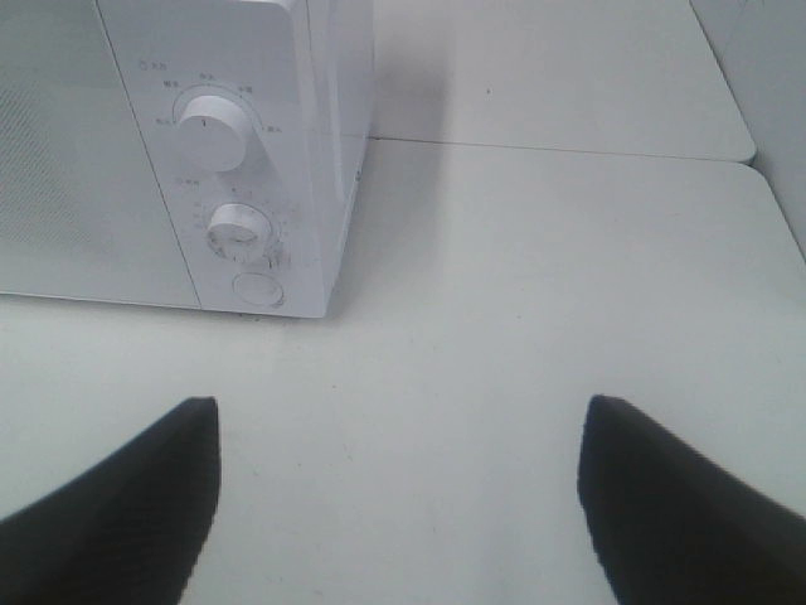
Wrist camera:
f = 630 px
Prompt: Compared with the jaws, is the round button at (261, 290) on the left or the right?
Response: left

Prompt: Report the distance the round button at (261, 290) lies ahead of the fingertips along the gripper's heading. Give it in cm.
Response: 31.2 centimetres

